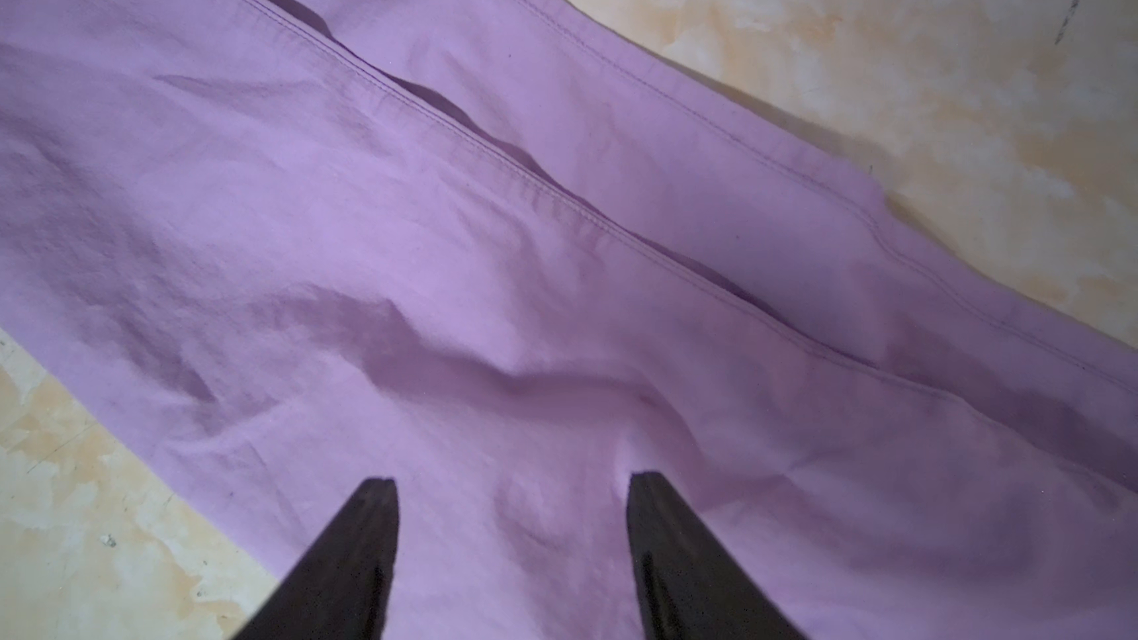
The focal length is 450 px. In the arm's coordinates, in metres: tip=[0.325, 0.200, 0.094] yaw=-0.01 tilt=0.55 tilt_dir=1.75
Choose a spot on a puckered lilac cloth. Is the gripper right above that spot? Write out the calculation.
Puckered lilac cloth: pixel (359, 224)
Spot straight below the gripper: (528, 417)
Gap right in the image: about -0.070 m
Gap up in the image: about 0.070 m
Image right, in the arm's axes = (cos(yaw), sin(yaw)) = (cos(-0.01), sin(-0.01)) = (1.000, -0.010)
Image up, in the arm's axes = (-sin(yaw), cos(yaw)) = (0.010, 1.000)
Move = gap right * image right + gap up * image up = -0.070 * (1.000, -0.010) + 0.070 * (0.010, 1.000) = (-0.069, 0.071) m
Goal = tip + move = (0.325, 0.200) + (-0.069, 0.071) = (0.256, 0.271) m
Distance to move = sqrt((-0.069)^2 + 0.071^2) = 0.099 m
Lined up (within 0.02 m)? 0.099 >= 0.02, so no
